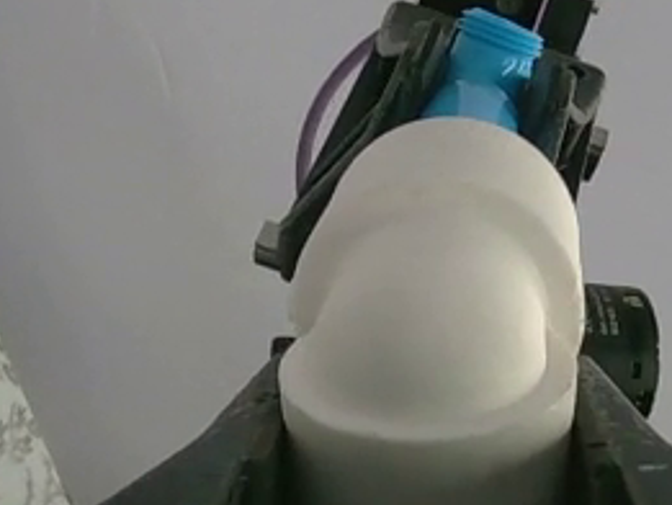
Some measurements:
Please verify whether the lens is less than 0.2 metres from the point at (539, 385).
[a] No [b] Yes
[b]
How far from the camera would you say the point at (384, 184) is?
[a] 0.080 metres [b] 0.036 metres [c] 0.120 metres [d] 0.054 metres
[c]
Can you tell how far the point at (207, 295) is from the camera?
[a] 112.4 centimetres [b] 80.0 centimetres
[b]
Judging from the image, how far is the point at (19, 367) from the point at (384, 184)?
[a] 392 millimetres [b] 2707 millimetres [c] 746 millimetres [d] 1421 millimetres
[c]
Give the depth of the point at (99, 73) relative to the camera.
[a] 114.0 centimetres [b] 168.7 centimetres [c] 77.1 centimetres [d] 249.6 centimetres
[c]
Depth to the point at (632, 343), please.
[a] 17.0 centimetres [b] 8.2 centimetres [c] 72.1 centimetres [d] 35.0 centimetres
[d]
